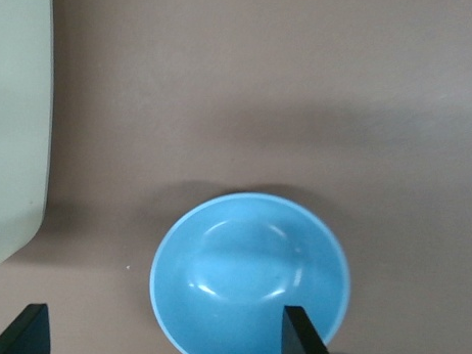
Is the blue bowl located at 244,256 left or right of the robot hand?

right

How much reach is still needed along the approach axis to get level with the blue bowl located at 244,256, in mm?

~139 mm

